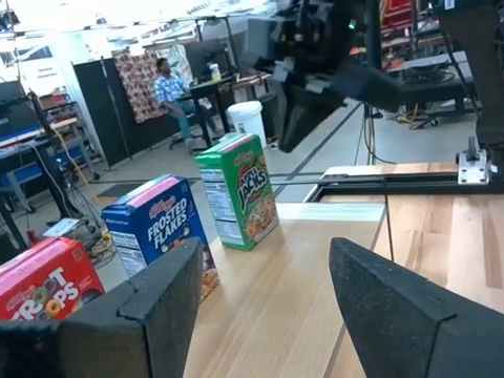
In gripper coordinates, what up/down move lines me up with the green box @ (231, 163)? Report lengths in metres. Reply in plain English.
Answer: The up/down offset of the green box @ (231, 163) from the tool axis, in the gripper's frame, is 0.042 m down.
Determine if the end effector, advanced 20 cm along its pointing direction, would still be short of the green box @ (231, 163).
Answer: Yes
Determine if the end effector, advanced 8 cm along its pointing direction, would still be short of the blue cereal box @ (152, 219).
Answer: Yes
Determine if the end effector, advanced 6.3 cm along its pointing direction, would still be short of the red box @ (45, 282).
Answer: Yes
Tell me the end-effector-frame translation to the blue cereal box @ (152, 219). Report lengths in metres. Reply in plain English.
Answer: In gripper coordinates, the offset from the fingertips to the blue cereal box @ (152, 219) is 0.081 m left, 0.065 m down and 0.165 m forward.
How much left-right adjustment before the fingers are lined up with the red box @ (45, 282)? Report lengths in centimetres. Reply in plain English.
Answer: The left/right displacement of the red box @ (45, 282) relative to the tool tip is 13.4 cm left.
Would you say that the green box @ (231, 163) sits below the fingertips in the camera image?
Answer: No.
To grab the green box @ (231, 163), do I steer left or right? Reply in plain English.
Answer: The side of the gripper that the green box @ (231, 163) is on is the left.
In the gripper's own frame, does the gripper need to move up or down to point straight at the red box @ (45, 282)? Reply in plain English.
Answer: To aim directly at the red box @ (45, 282), the end effector must shift, in its own frame, down.
